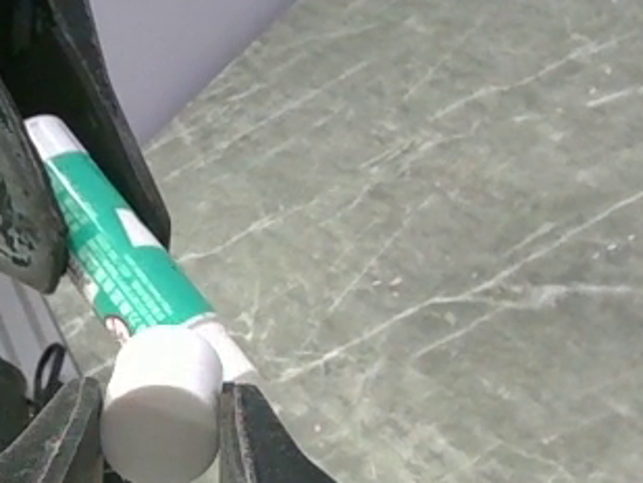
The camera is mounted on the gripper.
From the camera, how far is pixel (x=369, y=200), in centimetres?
61.1 cm
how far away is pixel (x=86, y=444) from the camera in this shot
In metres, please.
0.119 m
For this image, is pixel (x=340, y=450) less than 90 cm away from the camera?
Yes
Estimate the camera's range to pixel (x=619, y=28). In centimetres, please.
59.1 cm
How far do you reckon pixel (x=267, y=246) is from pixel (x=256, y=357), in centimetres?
8.9 cm
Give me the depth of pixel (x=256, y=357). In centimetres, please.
58.1 cm
